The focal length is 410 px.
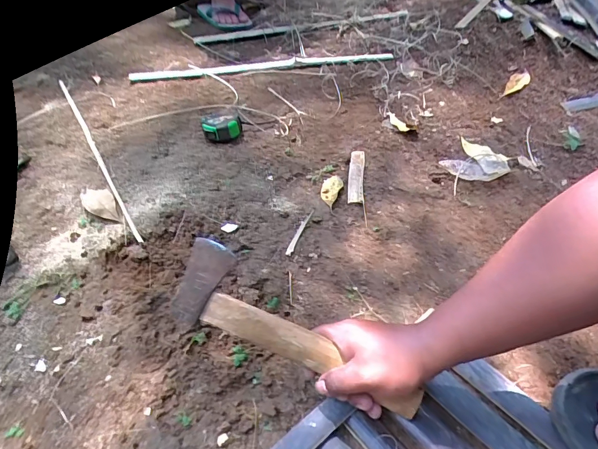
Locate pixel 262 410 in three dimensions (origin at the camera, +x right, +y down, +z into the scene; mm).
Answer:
(-40, 202, 441)

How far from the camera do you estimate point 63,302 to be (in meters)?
0.557

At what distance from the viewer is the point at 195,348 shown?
50.3 centimetres

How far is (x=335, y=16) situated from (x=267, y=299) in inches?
40.74

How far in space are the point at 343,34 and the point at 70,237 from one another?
3.079 ft

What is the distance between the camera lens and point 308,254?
1.989ft

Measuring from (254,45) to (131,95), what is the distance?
1.257 feet

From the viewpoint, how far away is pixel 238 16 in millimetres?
1297

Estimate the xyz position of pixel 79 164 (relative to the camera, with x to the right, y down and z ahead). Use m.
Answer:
(-0.425, -0.116, 0.785)

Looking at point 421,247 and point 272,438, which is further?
point 421,247

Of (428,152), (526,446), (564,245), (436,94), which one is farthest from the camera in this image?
(436,94)

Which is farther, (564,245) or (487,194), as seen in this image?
(487,194)

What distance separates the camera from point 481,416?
16.68 inches

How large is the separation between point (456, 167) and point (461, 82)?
0.333 meters

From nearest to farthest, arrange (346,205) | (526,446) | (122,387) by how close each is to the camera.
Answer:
(526,446), (122,387), (346,205)

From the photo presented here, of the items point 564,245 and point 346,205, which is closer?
point 564,245

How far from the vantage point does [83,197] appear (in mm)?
705

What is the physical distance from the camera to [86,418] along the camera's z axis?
449 mm

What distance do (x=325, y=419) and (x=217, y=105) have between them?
29.21 inches

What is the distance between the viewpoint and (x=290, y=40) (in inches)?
46.51

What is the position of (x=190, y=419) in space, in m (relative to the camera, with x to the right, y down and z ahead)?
(-0.117, 0.211, 0.439)

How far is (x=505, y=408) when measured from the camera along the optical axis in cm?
43.3

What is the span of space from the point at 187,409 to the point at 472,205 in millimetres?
523
